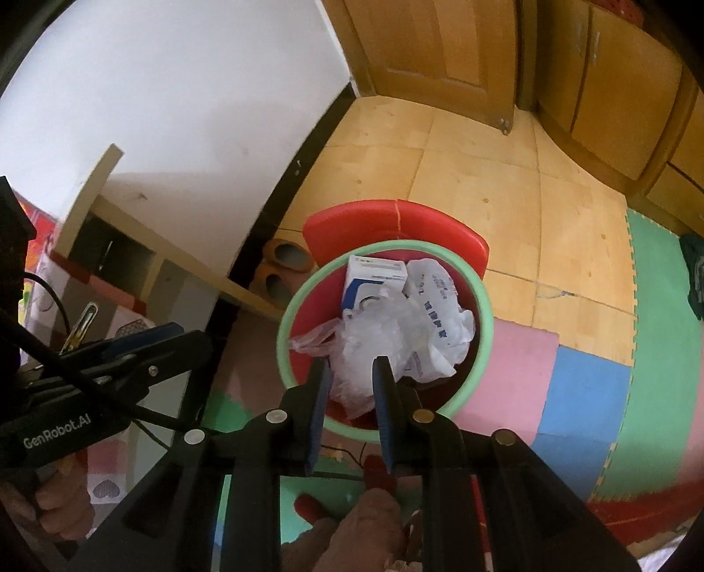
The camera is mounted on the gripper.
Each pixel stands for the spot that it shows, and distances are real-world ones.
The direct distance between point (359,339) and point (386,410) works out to 25.1 cm.
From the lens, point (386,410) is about 8.4 cm away.
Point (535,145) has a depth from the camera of 83.5 cm.
